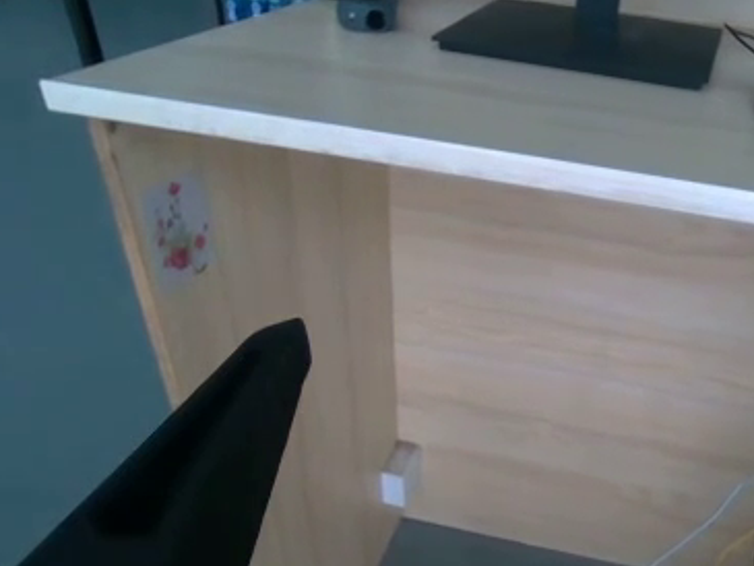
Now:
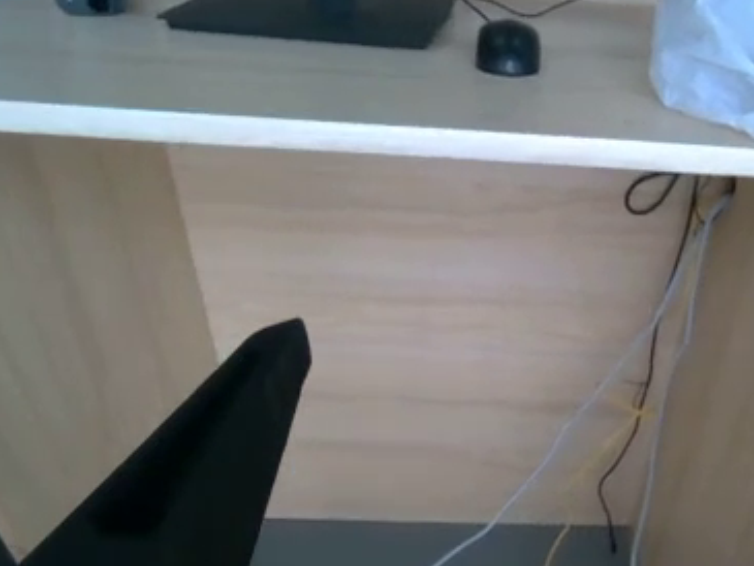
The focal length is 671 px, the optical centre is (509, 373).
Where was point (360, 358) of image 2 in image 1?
[533, 382]
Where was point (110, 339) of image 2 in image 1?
[317, 338]
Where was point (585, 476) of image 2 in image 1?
[742, 537]
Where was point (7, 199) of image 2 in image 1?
[261, 200]
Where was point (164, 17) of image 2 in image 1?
[436, 38]
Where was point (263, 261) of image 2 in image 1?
[458, 275]
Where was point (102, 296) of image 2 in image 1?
[317, 296]
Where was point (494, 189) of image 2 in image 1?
[707, 230]
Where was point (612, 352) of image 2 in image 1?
out of view
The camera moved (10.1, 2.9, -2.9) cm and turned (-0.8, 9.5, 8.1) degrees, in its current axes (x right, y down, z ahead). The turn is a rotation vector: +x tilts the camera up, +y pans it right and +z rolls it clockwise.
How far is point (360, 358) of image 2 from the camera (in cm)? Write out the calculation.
Same point in image 1: (533, 382)
Lens distortion: small
With the camera's turn undone = (533, 382) rotated by (0.8, -9.5, -8.1) degrees = (422, 377)
Shift in x = 422 - 360 = 62 px
Pixels from centre = 422 - 509 = -87 px
Depth = (focal length * move right - pixels from centre * move ahead) / shift = (671 * 10.1 - (-87) * (-2.9)) / 62 = (6777.1 - 252.3) / 62 = 6524.8 / 62 = 105.2 cm
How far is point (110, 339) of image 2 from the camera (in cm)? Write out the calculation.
Same point in image 1: (317, 338)
Lens distortion: small
With the camera's turn undone = (317, 338) rotated by (0.8, -9.5, -8.1) degrees = (186, 363)
Shift in x = 186 - 110 = 76 px
Pixels from centre = 186 - 509 = -323 px
Depth = (focal length * move right - pixels from centre * move ahead) / shift = (671 * 10.1 - (-323) * (-2.9)) / 76 = (6777.1 - 936.7) / 76 = 5840.4 / 76 = 76.8 cm
